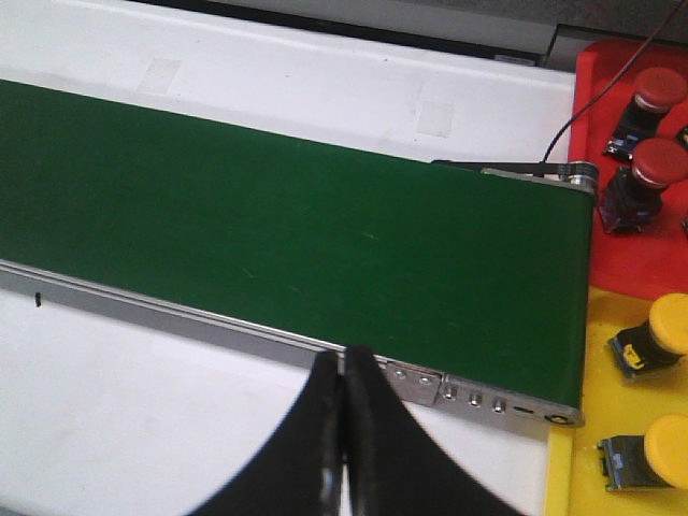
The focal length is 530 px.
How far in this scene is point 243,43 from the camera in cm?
55.6

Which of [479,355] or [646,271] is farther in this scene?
[646,271]

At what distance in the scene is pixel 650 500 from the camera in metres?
0.330

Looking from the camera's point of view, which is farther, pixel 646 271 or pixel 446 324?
pixel 646 271

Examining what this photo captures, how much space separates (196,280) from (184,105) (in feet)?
0.794

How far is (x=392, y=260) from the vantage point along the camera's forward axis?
346 millimetres

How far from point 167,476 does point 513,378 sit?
232 mm

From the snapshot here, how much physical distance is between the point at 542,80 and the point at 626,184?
0.163 meters

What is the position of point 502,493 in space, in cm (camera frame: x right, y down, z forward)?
(10.3, 15.7, 33.9)

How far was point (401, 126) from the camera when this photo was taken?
1.614 ft

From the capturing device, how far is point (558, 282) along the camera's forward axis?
1.094 feet

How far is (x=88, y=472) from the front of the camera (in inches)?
14.01

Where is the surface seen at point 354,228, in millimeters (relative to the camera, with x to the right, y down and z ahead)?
(9, -12, 359)

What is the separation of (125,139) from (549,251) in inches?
12.46

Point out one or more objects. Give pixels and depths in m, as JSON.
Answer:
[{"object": "yellow tray", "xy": [625, 377], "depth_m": 0.369}, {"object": "red tray", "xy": [634, 247], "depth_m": 0.416}, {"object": "green belt", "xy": [268, 227], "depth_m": 0.361}]

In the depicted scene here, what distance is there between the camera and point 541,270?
33.8cm

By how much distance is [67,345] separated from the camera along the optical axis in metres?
0.401

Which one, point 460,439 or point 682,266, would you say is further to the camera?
point 682,266
